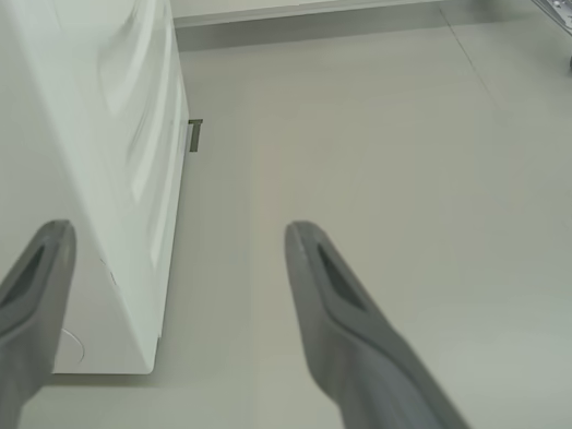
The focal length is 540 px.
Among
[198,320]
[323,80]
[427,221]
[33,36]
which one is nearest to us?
[33,36]

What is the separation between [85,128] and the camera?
34.6cm

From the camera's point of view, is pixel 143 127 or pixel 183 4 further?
pixel 183 4

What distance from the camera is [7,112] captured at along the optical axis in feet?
0.93

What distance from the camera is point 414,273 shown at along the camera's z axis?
0.65m

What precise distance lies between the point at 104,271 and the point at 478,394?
1.193 feet

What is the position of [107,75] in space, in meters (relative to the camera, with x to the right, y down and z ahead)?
(-0.141, -0.110, 0.408)

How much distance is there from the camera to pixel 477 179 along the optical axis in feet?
2.53

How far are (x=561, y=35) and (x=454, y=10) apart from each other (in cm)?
20.5

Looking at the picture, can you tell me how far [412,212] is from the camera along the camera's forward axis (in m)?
0.73

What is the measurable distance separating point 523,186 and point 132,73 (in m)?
0.52

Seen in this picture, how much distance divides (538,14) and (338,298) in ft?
3.88

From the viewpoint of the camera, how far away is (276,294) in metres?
0.63

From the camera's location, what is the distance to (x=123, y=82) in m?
0.47

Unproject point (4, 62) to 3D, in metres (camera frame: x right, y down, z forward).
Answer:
(-0.150, -0.083, 0.265)

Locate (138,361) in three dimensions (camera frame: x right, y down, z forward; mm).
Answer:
(-141, 143, 491)

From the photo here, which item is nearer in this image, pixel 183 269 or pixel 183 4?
pixel 183 269

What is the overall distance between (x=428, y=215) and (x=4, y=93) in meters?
0.56

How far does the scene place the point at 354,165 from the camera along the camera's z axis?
809mm

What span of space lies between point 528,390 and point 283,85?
2.115 feet

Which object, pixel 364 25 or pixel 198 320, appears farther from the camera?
pixel 364 25

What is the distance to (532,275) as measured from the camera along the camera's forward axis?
2.112 feet

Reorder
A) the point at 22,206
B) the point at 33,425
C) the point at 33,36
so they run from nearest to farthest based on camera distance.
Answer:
the point at 33,36 → the point at 22,206 → the point at 33,425
